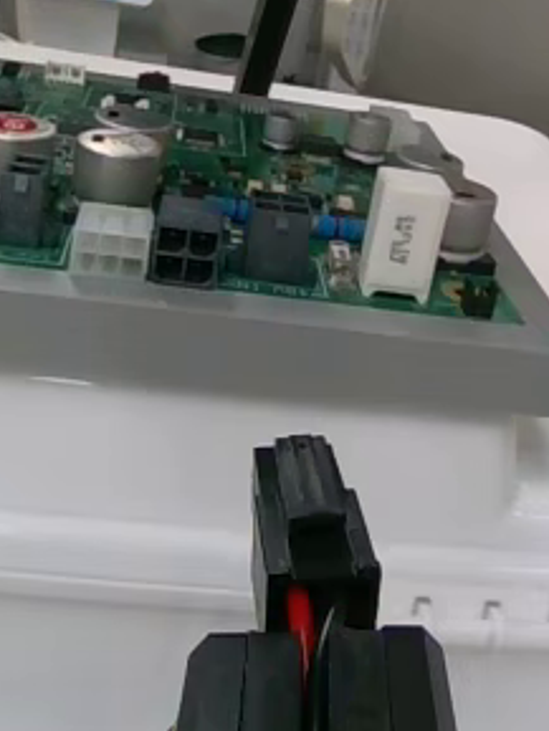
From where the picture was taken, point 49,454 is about 8 inches away.
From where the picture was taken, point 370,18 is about 68 inches away.
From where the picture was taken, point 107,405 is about 8 inches away.
